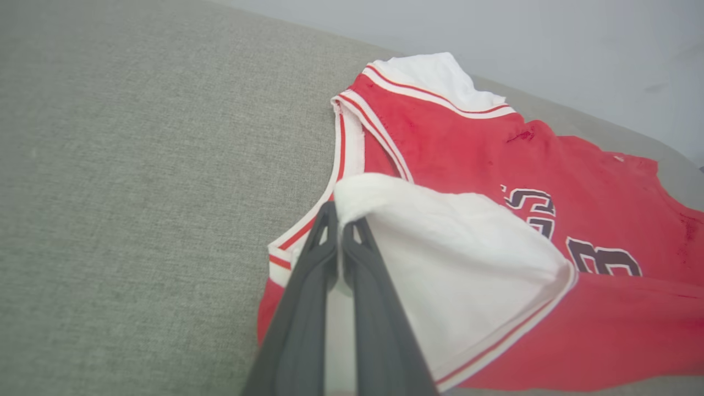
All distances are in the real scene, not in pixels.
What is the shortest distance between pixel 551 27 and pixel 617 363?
22.09 inches

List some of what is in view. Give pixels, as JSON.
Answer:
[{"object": "white sleeve", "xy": [440, 248]}]

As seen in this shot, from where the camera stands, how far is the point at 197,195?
164 mm

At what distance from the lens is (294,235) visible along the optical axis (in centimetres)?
16.4

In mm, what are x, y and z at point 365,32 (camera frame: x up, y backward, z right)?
(297, -506, 28)

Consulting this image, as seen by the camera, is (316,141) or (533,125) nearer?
(316,141)

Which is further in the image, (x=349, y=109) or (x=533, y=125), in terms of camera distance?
(x=533, y=125)

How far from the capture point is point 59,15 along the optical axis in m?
0.234

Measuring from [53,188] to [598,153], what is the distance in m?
0.486

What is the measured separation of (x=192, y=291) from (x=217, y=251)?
0.93 inches

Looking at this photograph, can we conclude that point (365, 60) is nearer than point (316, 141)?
No

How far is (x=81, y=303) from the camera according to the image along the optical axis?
122mm

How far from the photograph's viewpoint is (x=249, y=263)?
0.151 meters

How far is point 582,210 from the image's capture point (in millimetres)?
241

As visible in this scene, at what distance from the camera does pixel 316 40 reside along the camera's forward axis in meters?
0.313

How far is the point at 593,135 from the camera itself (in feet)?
1.147

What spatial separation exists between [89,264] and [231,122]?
121mm

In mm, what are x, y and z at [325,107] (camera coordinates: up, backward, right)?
(72, -237, -23)
